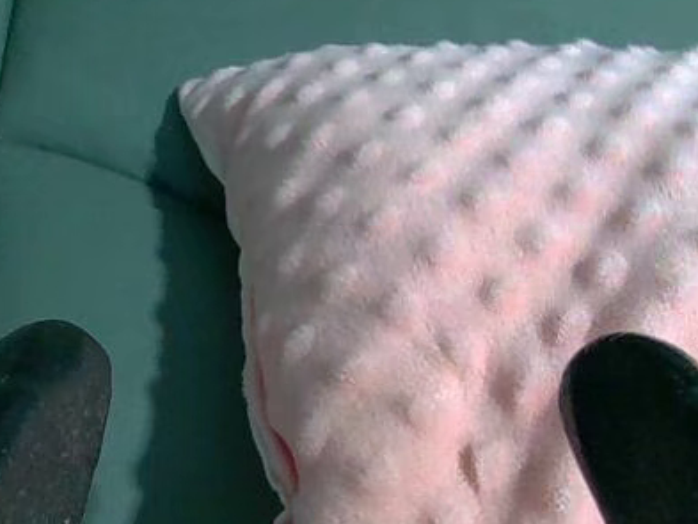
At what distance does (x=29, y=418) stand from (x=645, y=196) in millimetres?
175

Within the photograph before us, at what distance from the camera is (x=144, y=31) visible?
0.34m

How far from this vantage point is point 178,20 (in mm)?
344

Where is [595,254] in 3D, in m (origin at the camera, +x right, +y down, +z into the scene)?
(0.063, -0.001, 0.191)

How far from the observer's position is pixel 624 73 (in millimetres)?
247

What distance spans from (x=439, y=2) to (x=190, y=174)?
0.17 metres

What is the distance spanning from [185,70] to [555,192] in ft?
0.63

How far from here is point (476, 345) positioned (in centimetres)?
17.6

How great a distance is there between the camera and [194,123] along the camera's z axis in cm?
27.5

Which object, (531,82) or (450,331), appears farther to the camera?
(531,82)

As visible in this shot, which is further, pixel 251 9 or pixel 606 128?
pixel 251 9

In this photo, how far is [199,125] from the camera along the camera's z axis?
272 mm

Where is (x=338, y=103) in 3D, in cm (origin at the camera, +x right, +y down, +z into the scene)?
(-0.4, -5.0, 23.5)

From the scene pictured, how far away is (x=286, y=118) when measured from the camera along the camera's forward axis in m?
0.24

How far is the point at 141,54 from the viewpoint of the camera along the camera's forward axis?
0.33 meters

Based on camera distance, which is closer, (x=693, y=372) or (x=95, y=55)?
(x=693, y=372)

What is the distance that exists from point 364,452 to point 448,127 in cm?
10.6
